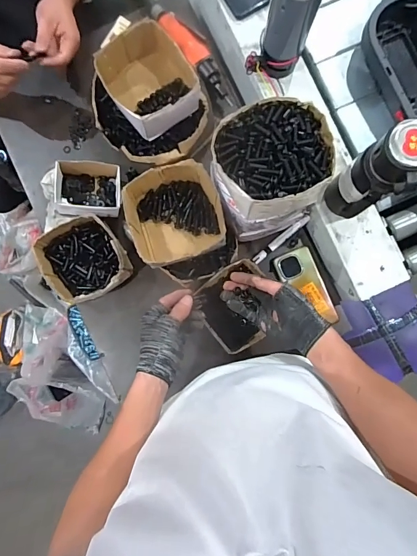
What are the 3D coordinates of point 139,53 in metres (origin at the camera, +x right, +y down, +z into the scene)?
(-0.132, -0.429, 0.691)

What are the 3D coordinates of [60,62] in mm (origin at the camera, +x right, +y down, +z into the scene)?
(-286, -415, 695)

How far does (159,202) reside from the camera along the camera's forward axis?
64.2 cm

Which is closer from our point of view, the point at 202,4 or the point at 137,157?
the point at 137,157

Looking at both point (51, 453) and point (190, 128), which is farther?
point (51, 453)

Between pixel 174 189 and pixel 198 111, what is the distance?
170 mm

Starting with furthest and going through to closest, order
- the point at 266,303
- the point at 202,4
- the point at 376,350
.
the point at 376,350 → the point at 202,4 → the point at 266,303

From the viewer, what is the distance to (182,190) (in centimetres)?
64.0

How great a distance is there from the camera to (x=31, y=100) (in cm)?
77.3

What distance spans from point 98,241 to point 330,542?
615 millimetres

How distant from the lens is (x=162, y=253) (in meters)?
0.651

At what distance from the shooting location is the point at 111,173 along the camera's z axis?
71.6 centimetres

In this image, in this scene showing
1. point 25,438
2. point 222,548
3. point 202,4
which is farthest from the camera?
point 25,438

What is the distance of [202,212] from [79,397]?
88.1 cm

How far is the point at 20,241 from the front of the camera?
93.9 cm

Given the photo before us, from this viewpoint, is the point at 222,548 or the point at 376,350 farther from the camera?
the point at 376,350

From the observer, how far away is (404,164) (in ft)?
1.459

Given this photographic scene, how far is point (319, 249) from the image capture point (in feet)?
2.400

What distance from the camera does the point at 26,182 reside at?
0.758 metres

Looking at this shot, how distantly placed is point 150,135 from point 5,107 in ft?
1.174

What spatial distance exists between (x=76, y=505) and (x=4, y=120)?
74.7 centimetres

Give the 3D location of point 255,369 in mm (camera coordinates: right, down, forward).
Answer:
(66, 127, 509)

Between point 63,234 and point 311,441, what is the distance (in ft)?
1.873
